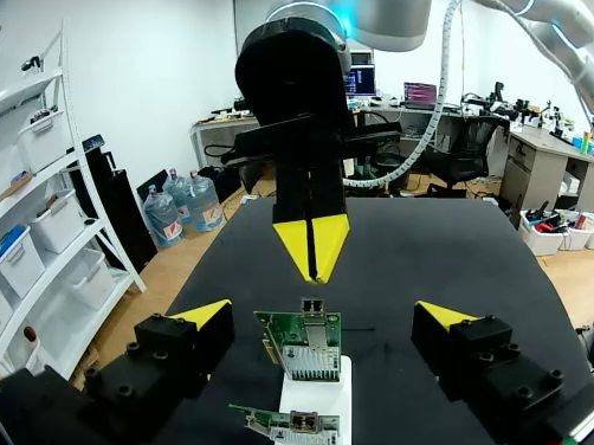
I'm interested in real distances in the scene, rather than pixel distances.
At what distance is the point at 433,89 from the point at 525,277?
2.445 metres

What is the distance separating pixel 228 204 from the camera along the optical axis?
2394mm

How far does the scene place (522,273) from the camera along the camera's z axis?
0.306m

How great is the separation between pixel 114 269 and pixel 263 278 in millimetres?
1589

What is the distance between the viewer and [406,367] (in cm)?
24.8

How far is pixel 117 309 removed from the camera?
50.20 inches

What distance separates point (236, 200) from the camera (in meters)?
2.435

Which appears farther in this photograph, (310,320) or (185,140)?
(185,140)

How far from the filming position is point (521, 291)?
0.279 meters

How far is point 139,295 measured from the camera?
1393 mm

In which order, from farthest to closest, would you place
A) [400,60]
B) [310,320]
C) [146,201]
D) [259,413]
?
1. [400,60]
2. [146,201]
3. [310,320]
4. [259,413]

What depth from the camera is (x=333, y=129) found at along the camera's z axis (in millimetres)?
167

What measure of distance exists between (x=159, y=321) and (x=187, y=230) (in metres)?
2.147

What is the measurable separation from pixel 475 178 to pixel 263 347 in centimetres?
191.0

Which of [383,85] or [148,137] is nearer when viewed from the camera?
[148,137]

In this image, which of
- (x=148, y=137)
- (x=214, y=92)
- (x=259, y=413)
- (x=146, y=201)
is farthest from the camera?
(x=214, y=92)

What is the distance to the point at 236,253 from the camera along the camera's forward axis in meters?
0.482

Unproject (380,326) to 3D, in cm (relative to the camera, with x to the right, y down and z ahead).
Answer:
(11.2, 14.4, 30.8)

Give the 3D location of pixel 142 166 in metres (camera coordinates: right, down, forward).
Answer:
(-1.430, -0.493, 1.930)

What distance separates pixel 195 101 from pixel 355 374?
9.697 ft

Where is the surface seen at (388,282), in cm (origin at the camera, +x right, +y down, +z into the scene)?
(14.5, 9.7, 37.1)

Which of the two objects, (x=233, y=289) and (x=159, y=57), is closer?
(x=233, y=289)

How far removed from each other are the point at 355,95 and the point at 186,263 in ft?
7.364
